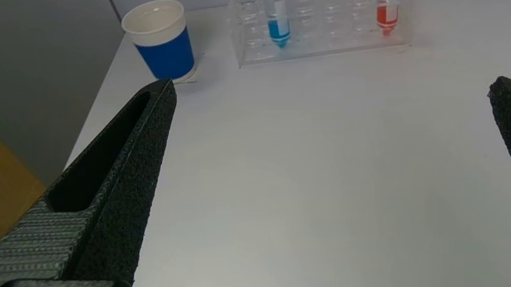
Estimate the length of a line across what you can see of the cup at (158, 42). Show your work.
Actual size ≈ 6.5 cm
Edges: (136, 47), (189, 36)
Size in pixels = √((189 - 136)² + (47 - 36)²) = 54 px
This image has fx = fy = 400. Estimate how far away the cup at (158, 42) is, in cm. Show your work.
Distance from the camera = focal length × actual size / size in pixels = 400 × 6.5 / 54 = 48.1 cm
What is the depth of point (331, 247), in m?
0.350
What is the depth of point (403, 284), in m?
0.321
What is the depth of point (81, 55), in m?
0.789
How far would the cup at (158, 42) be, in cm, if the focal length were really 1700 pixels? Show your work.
Distance from the camera = focal length × actual size / size in pixels = 1700 × 6.5 / 54 = 204.6 cm
